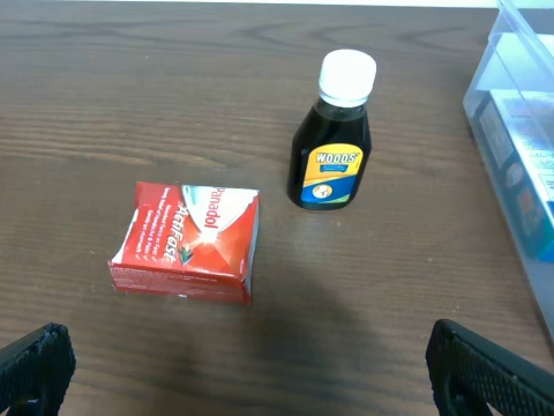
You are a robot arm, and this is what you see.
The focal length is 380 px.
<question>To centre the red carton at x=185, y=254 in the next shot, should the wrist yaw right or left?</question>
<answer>left</answer>
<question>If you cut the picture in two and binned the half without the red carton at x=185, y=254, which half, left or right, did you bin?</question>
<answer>right</answer>
